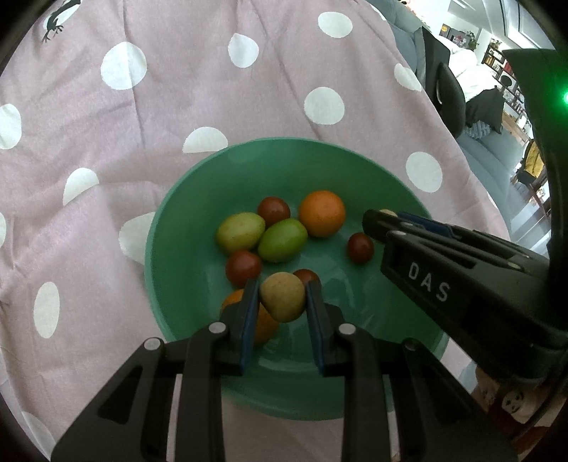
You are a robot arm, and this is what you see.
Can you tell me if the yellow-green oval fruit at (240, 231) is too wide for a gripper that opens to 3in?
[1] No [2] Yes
1
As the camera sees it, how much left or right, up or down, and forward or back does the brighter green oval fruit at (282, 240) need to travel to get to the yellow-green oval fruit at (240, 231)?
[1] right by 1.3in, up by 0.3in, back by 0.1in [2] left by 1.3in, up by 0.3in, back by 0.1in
2
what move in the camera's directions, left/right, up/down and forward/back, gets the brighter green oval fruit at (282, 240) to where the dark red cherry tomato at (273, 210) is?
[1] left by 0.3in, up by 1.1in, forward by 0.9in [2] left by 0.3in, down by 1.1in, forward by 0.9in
1
